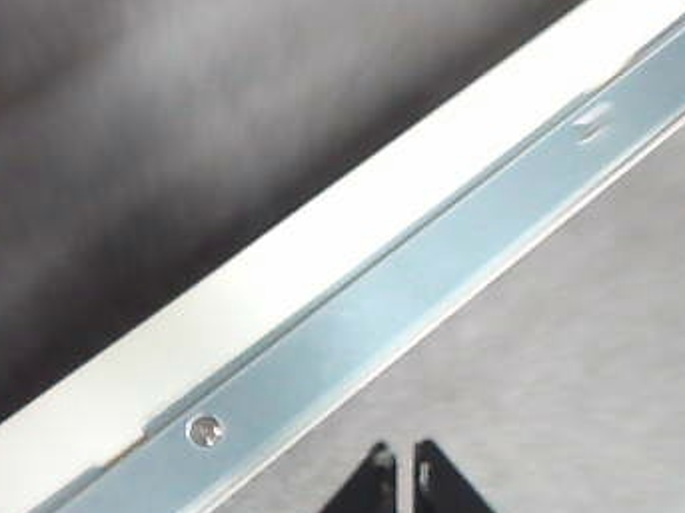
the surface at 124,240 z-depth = 0.24 m
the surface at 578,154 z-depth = 0.22 m
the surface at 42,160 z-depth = 0.24 m
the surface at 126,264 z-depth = 0.24 m
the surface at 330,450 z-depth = 0.24 m
